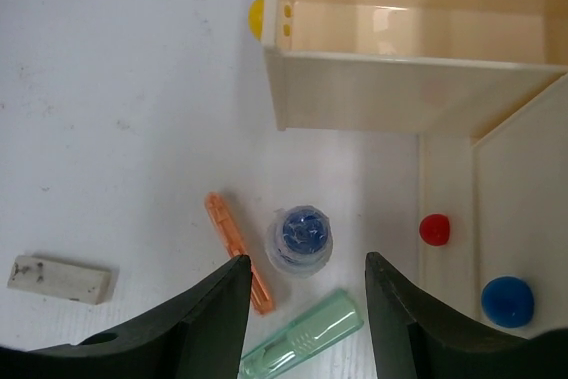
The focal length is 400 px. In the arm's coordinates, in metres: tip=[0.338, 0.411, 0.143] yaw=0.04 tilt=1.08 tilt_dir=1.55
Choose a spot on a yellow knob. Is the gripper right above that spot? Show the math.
Yellow knob: pixel (254, 16)
Going straight down, the gripper lands at: (308, 262)
Error right in the image ≈ -0.022 m
Error up in the image ≈ 0.100 m
Image right, in the arm's axes = (cos(yaw), sin(yaw)) = (cos(0.04), sin(0.04)) = (0.999, 0.040)
Image up, in the arm's axes = (-sin(yaw), cos(yaw)) = (-0.040, 0.999)
Move = error right * image right + error up * image up = -0.022 * (0.999, 0.040) + 0.100 * (-0.040, 0.999) = (-0.026, 0.099) m
Target = tip + move = (0.338, 0.411) + (-0.026, 0.099) = (0.312, 0.510) m
Distance to move = sqrt((-0.026)^2 + 0.099^2) = 0.102 m
Lined up (within 0.02 m)? 0.102 >= 0.02, so no
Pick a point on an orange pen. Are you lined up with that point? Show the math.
Orange pen: pixel (218, 211)
Going straight down, the gripper lands at: (308, 262)
Error right in the image ≈ -0.048 m
Error up in the image ≈ 0.041 m
Image right, in the arm's axes = (cos(yaw), sin(yaw)) = (cos(0.04), sin(0.04)) = (0.999, 0.040)
Image up, in the arm's axes = (-sin(yaw), cos(yaw)) = (-0.040, 0.999)
Move = error right * image right + error up * image up = -0.048 * (0.999, 0.040) + 0.041 * (-0.040, 0.999) = (-0.050, 0.039) m
Target = tip + move = (0.338, 0.411) + (-0.050, 0.039) = (0.288, 0.450) m
Distance to move = sqrt((-0.050)^2 + 0.039^2) = 0.063 m
Lined up (within 0.02 m)? 0.063 >= 0.02, so no
